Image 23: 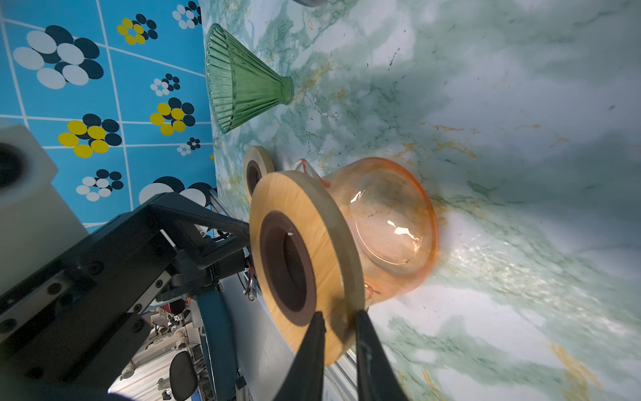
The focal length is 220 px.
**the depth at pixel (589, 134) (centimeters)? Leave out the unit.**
10.0

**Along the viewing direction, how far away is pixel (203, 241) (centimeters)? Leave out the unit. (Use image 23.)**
19.2

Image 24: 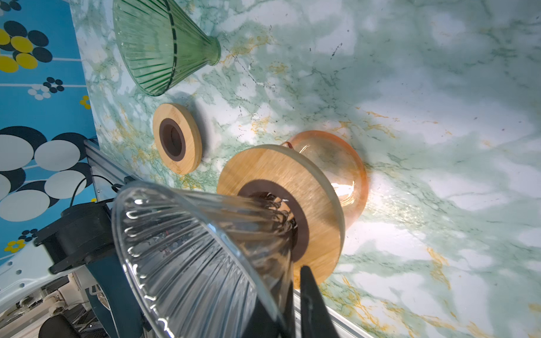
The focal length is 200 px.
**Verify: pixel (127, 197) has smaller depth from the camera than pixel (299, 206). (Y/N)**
Y.

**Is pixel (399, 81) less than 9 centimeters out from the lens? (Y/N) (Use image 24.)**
N.

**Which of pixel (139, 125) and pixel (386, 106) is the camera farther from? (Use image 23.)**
pixel (139, 125)

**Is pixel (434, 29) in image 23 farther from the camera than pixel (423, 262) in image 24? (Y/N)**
N.

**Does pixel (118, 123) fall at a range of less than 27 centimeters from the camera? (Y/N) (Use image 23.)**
N.

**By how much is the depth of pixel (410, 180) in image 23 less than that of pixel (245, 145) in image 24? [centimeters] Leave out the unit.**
9.7

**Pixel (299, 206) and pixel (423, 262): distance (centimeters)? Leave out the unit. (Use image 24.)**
15.6

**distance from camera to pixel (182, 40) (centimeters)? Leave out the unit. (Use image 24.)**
17.9

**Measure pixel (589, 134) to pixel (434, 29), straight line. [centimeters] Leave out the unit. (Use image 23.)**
9.9

